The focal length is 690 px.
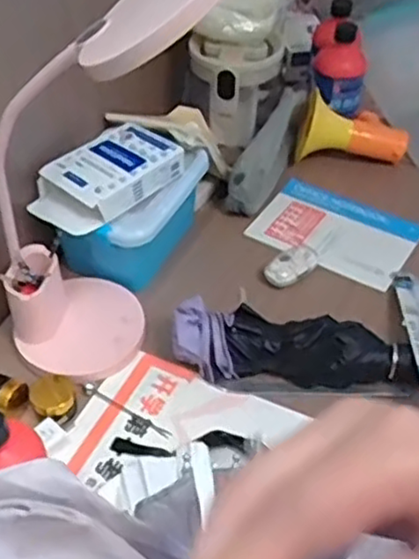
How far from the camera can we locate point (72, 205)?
76.3 centimetres

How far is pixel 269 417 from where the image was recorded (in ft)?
2.320

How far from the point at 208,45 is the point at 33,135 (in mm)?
295

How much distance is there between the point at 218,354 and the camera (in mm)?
712

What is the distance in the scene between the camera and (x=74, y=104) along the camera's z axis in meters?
0.884

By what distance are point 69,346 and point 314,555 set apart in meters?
0.607

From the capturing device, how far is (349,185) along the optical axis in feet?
3.298

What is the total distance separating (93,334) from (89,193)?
6.06 inches

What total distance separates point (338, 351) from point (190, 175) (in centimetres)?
29.3

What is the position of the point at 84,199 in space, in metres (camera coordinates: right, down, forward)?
(-0.135, -0.085, 0.747)

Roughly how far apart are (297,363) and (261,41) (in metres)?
0.446

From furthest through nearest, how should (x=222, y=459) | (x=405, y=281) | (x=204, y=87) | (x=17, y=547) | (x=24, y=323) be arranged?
(x=204, y=87) → (x=405, y=281) → (x=24, y=323) → (x=222, y=459) → (x=17, y=547)

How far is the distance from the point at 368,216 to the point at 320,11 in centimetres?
50.1

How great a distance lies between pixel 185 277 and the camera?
84.4 cm

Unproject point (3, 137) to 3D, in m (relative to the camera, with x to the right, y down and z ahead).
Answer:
(-0.180, -0.124, 0.608)

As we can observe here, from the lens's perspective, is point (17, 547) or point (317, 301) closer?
point (17, 547)

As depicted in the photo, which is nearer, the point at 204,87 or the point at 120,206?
the point at 120,206

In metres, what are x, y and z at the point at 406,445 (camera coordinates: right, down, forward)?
(0.051, 0.043, 0.178)

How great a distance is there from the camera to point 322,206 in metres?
0.944

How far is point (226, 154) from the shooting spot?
1036mm

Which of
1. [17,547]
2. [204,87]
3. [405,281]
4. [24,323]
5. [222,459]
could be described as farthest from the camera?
[204,87]

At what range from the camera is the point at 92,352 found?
2.453ft

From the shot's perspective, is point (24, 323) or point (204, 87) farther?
point (204, 87)
